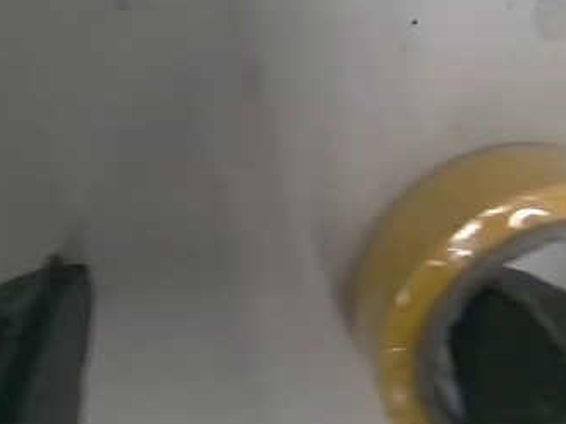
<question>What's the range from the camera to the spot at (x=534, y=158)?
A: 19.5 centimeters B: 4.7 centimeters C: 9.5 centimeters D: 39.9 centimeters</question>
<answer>C: 9.5 centimeters</answer>
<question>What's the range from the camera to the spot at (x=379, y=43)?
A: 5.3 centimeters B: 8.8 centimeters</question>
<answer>B: 8.8 centimeters</answer>
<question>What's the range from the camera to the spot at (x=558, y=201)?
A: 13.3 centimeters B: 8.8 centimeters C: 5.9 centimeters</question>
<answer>B: 8.8 centimeters</answer>
